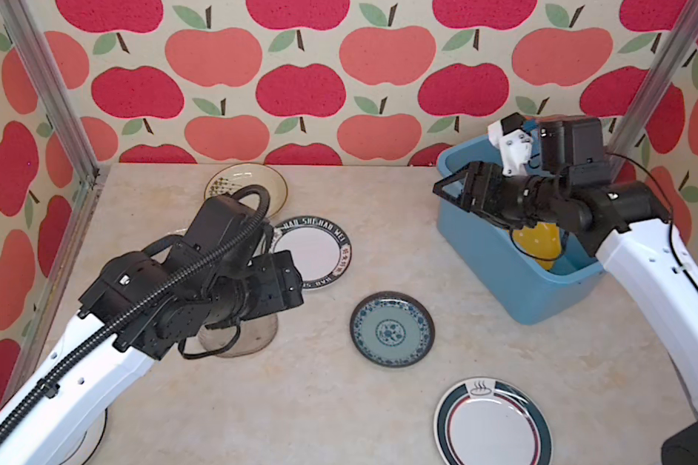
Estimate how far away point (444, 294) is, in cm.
103.0
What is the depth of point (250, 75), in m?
1.089
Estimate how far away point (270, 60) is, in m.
1.065
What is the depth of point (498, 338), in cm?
97.0
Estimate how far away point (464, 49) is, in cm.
105.0
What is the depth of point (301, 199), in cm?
118.4
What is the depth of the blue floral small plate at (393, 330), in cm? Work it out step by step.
Edges: (393, 291), (393, 369)
Actual span ~ 14.6 cm
Apparent span = 369 - 291 = 78 px
Focal length ~ 540 px
Distance from the camera = focal length * actual span / apparent span = 540 * 14.6 / 78 = 101.1 cm
